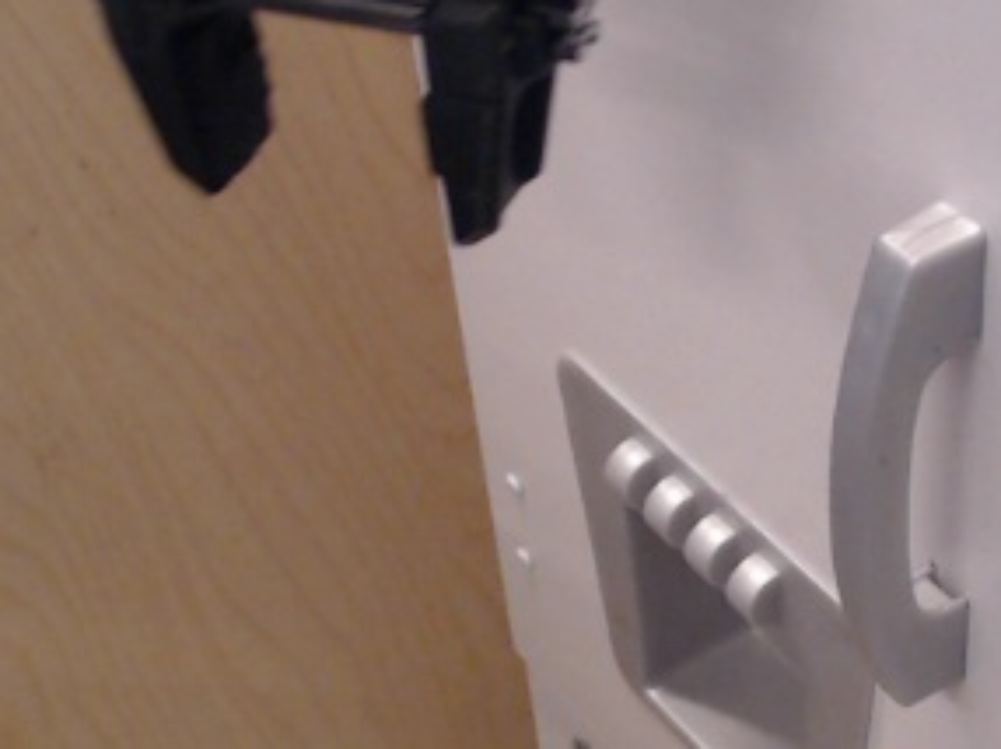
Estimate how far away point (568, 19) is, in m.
0.37
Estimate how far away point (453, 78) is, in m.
0.37
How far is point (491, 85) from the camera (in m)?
0.37
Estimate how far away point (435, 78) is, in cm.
37.2
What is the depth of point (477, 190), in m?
0.39
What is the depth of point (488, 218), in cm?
39.4
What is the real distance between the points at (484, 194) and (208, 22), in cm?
6.7
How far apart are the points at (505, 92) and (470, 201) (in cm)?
2.6
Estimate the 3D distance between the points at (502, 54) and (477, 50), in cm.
0.5
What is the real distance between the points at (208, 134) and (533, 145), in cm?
6.2
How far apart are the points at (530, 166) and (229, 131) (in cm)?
6.0
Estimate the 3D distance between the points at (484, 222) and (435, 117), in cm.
2.4
